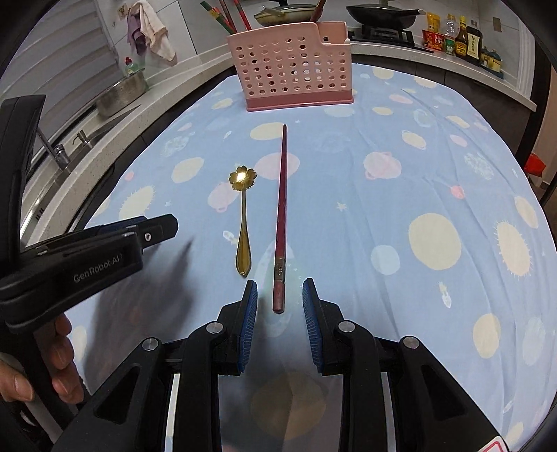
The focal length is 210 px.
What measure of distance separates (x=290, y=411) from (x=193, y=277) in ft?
0.405

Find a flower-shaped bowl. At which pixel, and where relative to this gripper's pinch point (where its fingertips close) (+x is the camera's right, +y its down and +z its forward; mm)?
[243, 222], offset (-33, -46, 56)

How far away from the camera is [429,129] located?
224 millimetres

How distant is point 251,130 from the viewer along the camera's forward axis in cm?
28.1

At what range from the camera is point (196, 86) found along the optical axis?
485 mm

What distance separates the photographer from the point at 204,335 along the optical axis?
0.073 meters

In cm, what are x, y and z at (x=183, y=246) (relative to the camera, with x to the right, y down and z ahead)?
(-8.8, 1.2, 18.3)

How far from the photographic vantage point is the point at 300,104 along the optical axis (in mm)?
303

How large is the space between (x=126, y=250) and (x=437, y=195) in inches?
9.41

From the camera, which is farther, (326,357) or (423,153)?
(423,153)

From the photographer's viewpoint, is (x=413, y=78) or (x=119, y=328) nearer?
(x=119, y=328)

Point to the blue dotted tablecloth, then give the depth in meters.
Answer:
(400, 194), 0.172 meters

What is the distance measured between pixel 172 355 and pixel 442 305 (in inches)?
6.40

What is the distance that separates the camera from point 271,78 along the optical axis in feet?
0.893

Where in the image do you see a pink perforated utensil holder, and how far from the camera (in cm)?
(290, 66), 25.1 cm

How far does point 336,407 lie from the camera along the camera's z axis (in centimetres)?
9.4

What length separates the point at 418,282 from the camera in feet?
0.417

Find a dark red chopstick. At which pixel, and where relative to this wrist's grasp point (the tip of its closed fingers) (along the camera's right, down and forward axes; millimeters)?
[280, 216], offset (-1, -51, 52)

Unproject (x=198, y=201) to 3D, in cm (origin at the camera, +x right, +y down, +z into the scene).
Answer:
(-8.6, -3.4, 21.4)

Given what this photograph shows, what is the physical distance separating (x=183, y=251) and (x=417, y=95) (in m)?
0.478

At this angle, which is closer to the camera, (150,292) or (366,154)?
(150,292)
